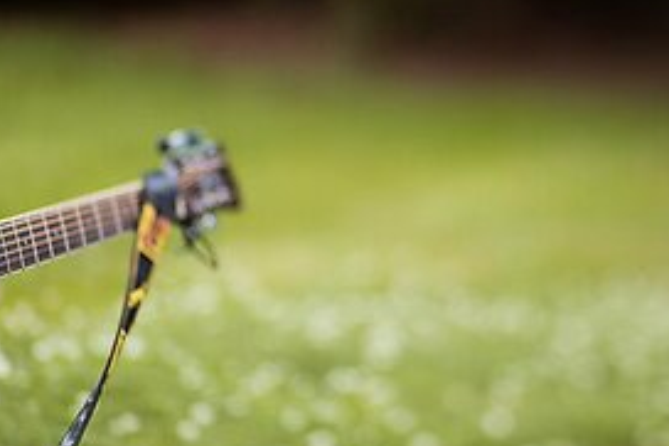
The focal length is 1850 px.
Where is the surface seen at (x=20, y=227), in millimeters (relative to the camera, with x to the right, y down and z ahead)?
(-532, 8, 3129)

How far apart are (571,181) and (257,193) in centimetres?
216

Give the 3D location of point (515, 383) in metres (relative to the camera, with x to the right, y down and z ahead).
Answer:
(0.70, 0.62, 7.19)

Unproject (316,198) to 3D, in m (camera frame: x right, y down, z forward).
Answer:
(-0.10, -0.13, 9.69)

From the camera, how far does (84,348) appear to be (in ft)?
13.5

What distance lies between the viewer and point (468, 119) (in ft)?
40.4

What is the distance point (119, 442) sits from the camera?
3.97 meters

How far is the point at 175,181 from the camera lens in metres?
3.62

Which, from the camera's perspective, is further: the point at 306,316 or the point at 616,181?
the point at 616,181

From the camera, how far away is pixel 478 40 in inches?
574

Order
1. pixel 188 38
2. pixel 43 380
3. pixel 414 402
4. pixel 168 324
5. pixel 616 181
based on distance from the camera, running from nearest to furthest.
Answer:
pixel 43 380
pixel 168 324
pixel 414 402
pixel 616 181
pixel 188 38

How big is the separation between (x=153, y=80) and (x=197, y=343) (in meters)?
5.77

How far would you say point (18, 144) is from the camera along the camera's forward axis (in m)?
5.70

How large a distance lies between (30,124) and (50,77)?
251cm

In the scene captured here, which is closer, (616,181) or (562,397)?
(562,397)

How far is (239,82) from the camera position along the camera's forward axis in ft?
39.9

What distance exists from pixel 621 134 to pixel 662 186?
1.32 meters

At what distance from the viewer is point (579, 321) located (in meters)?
8.21

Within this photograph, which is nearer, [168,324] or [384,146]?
[168,324]

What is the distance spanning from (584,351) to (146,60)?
4.77 metres

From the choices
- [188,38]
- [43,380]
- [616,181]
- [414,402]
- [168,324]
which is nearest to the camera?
[43,380]

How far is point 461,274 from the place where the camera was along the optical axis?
8628 millimetres

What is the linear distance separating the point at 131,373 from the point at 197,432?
314 mm
